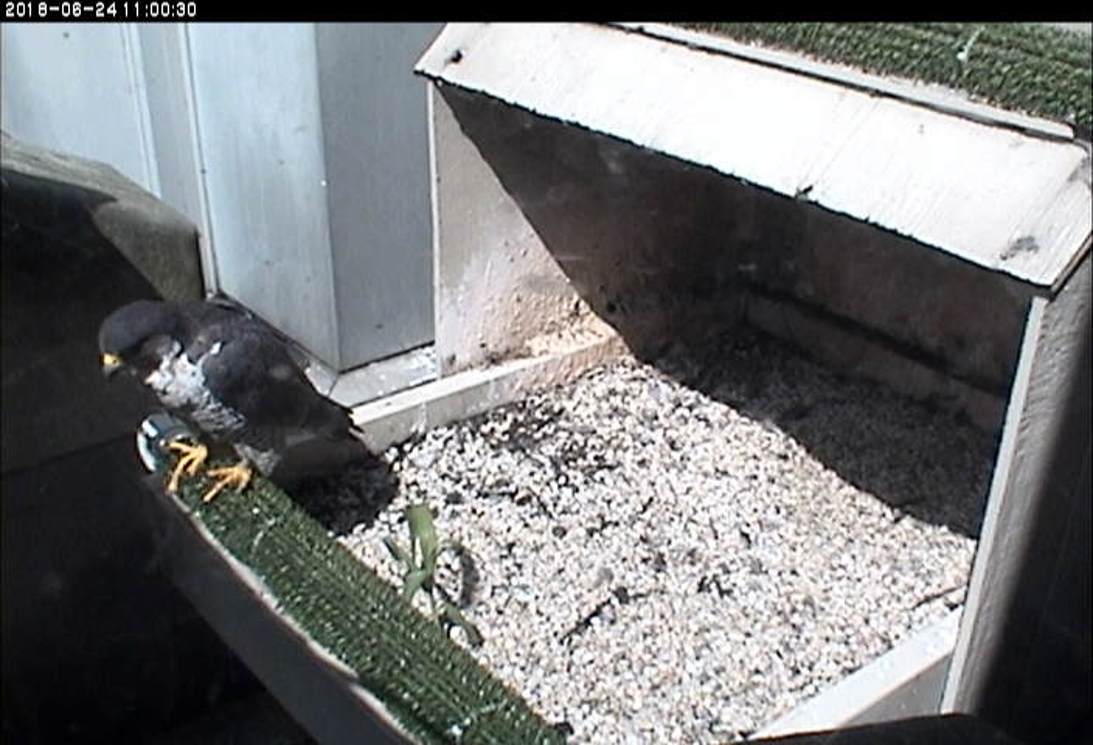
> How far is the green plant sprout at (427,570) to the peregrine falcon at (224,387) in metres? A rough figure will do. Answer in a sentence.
distance from the green plant sprout at (427,570) to the peregrine falcon at (224,387) is roughly 0.3 m
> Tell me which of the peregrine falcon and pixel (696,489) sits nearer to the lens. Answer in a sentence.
The peregrine falcon and pixel (696,489) differ in depth, and the closer of them is the peregrine falcon.
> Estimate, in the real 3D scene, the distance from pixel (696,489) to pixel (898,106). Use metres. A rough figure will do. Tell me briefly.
distance from pixel (696,489) to pixel (898,106) is roughly 0.8 m
